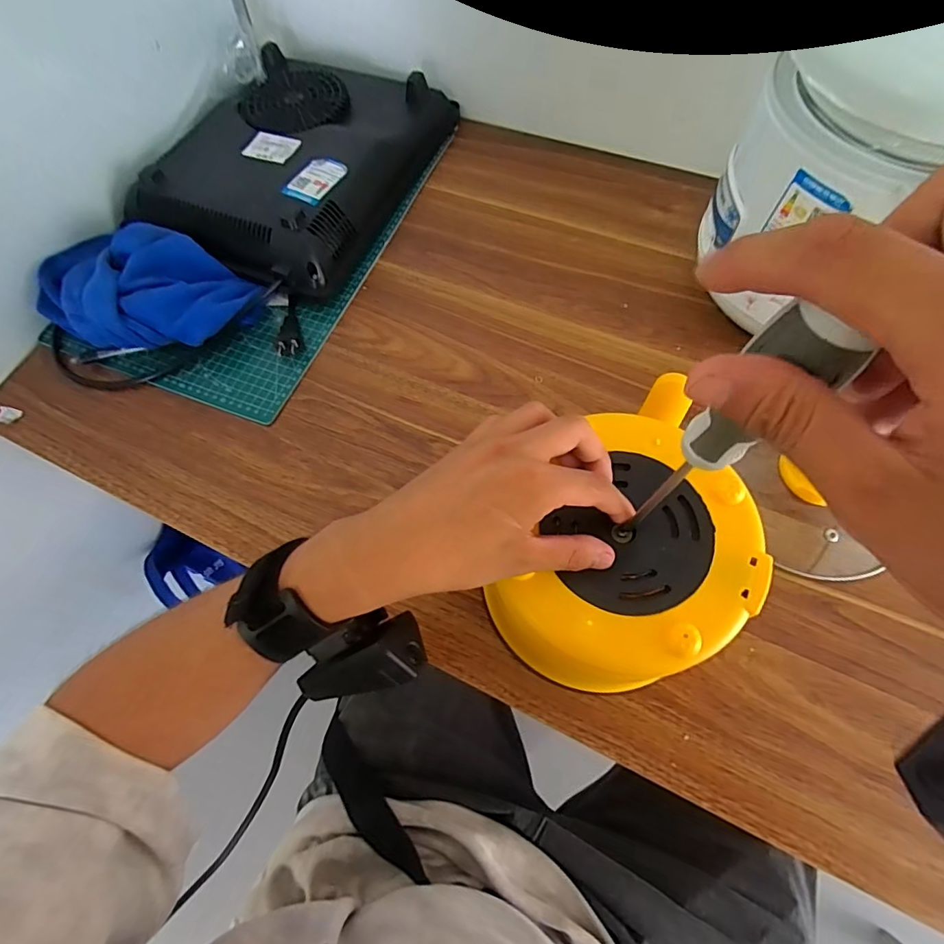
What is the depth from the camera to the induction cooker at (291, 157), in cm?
57.7
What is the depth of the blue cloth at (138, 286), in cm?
49.8
